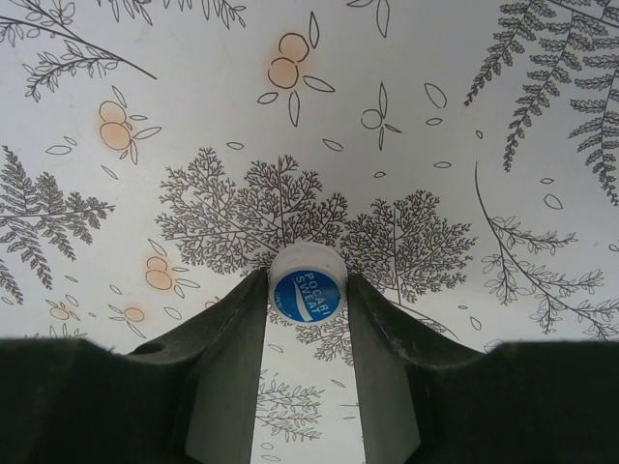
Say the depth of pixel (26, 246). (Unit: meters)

0.152 m

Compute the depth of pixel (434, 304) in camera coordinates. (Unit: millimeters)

159 mm

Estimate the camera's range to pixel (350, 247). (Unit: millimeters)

147 mm

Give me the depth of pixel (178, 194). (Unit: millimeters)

139 mm

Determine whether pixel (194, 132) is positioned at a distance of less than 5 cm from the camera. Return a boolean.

False

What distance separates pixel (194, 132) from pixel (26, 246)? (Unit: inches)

3.5 in

